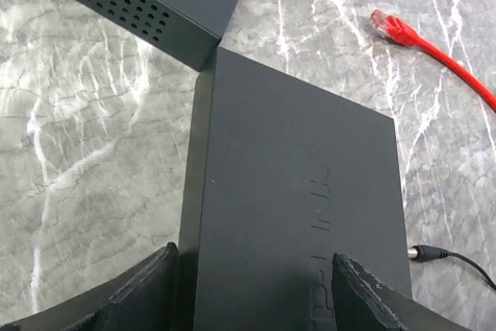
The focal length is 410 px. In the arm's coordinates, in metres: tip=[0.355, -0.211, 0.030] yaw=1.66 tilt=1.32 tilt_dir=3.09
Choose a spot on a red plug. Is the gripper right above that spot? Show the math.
Red plug: pixel (392, 27)
Going straight down, the gripper lands at: (255, 261)
Gap right in the picture ~ 0.100 m
Gap up in the picture ~ 0.179 m
Picture right, in the arm's axes = (cos(yaw), sin(yaw)) = (cos(1.66), sin(1.66)) = (-0.089, 0.996)
Picture up, in the arm's axes = (-sin(yaw), cos(yaw)) = (-0.996, -0.089)
Move = gap right * picture right + gap up * picture up = 0.100 * (-0.089, 0.996) + 0.179 * (-0.996, -0.089) = (-0.187, 0.084) m
Target = tip + move = (0.355, -0.211) + (-0.187, 0.084) = (0.168, -0.127) m
Length of the move = sqrt((-0.187)**2 + 0.084**2) = 0.205 m
Lined up (within 0.02 m)? 0.205 >= 0.02, so no
